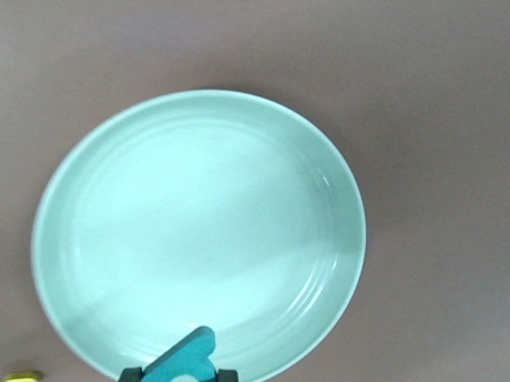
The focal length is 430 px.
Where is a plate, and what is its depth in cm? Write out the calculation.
Location: (205, 207)
Edge pixels: (34, 226), (363, 246)
Span in pixels = √((363 - 34)² + (246 - 226)²) = 330 px
Real span ≈ 19.5 cm
Depth = focal length × real span / span in pixels = 430 × 19.5 / 330 = 25.4 cm
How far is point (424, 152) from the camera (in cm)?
27.7
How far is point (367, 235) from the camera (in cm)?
29.4
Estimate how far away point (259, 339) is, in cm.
30.4
